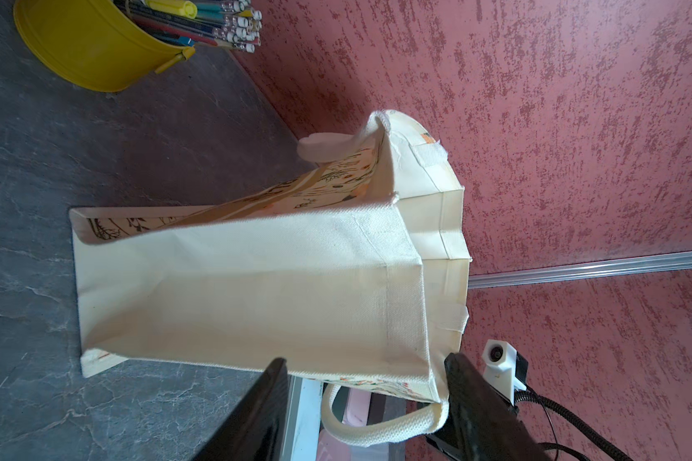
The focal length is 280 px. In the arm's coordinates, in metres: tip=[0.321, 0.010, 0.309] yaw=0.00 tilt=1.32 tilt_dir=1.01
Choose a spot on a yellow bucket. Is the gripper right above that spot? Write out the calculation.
Yellow bucket: at (78, 34)
Going straight down, the gripper lands at: (16, 372)
Error right in the image ~ -0.080 m (measured parallel to the ground, though from here the point appears right of the landing spot)
Error up in the image ~ 0.232 m
Image right, in the arm's axes = (cos(yaw), sin(yaw)) = (cos(0.00), sin(0.00)) = (1.000, 0.000)
Image up, in the arm's axes = (-sin(yaw), cos(yaw)) = (0.000, 1.000)
Move = error right * image right + error up * image up = -0.080 * (1.000, 0.000) + 0.232 * (0.000, 1.000) = (-0.080, 0.232) m
Goal = tip + move = (0.321, 0.010) + (-0.080, 0.232) = (0.241, 0.242) m
Length of the move = sqrt((-0.080)**2 + 0.232**2) = 0.245 m
Lined up (within 0.02 m)? 0.245 >= 0.02, so no
